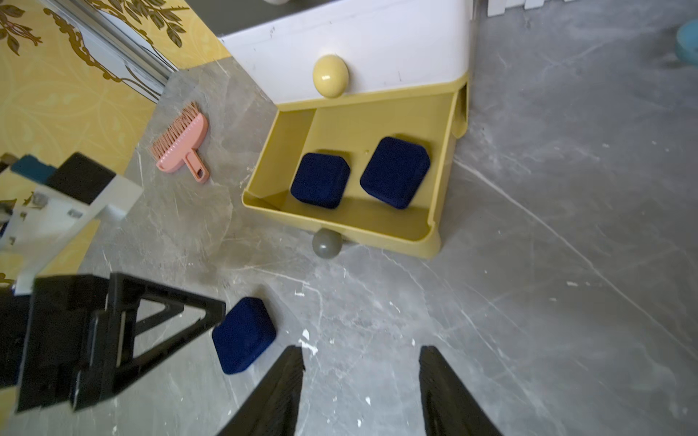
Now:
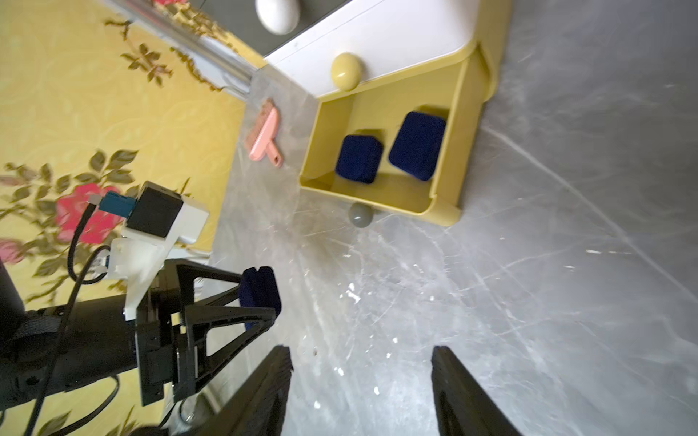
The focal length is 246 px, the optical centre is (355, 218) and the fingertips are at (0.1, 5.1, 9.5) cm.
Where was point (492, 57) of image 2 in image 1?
[470, 97]
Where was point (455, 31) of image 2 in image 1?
[456, 59]
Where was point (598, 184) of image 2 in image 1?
[566, 221]
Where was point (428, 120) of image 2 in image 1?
[407, 147]
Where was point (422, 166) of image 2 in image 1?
[401, 193]
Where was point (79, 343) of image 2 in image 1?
out of view
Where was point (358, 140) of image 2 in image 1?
[321, 159]
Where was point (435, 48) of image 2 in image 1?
[432, 73]
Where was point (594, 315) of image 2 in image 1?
[583, 348]
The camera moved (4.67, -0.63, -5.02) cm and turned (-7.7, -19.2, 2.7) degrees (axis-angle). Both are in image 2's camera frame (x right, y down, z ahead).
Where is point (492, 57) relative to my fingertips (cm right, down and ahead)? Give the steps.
Match in image 1: (470, 97)
Lens distortion: small
With the camera's turn undone = (470, 97) rotated by (7.7, 19.2, -2.7) degrees = (605, 0)
Shift in x = 605 - 492 = 113 px
Pixels from centre = 605 - 355 = 250 px
Depth = (focal length · move right - pixels from centre · move ahead) / shift = (246 · 4.67 - 250 · (-5.02)) / 113 = (1148.82 - (-1255)) / 113 = 2403.82 / 113 = 21.3 cm
Right of the camera ≈ 11.8 cm
Down from the camera ≈ -13.1 cm
Offset = (right, down, depth) - fingertips = (11.8, -13.1, 21.3) - (0.1, 5.1, 9.5) = (11.7, -18.2, 11.8) cm
Is that point where the fingertips would close? no
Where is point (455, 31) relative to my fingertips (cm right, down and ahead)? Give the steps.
Match in image 1: (456, 59)
Lens distortion: small
With the camera's turn undone = (456, 59) rotated by (7.7, 19.2, -2.7) degrees = (583, -52)
Shift in x = 583 - 455 = 128 px
Pixels from centre = 583 - 355 = 228 px
Depth = (focal length · move right - pixels from centre · move ahead) / shift = (246 · 4.67 - 228 · (-5.02)) / 128 = (1148.82 - (-1144.56)) / 128 = 2293.38 / 128 = 17.9 cm
Right of the camera ≈ 7.3 cm
Down from the camera ≈ -12.8 cm
Offset = (right, down, depth) - fingertips = (7.3, -12.8, 17.9) - (0.1, 5.1, 9.5) = (7.2, -17.9, 8.4) cm
Is that point where the fingertips would close? no
